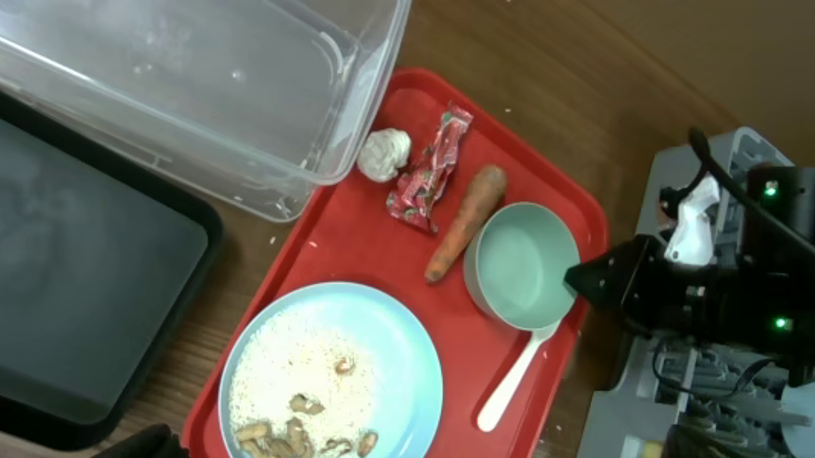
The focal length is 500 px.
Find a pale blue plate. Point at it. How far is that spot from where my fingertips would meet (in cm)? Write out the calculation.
Where the fingertips would meet: pixel (419, 451), depth ≈ 9.5 cm
Pale blue plate: pixel (350, 306), depth ≈ 41.9 cm
Ahead = object depth - fingertip depth = 41.9 - 9.5 = 32.4 cm
Right of the fingertips ≈ -6.2 cm
Down from the fingertips ≈ -0.8 cm
Total distance = sqrt(ahead^2 + right^2 + down^2) = sqrt(32.4^2 + (-6.2)^2 + (-0.8)^2) = 33.0 cm
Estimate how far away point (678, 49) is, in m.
0.61
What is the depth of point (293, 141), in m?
0.42
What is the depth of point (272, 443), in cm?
38.3
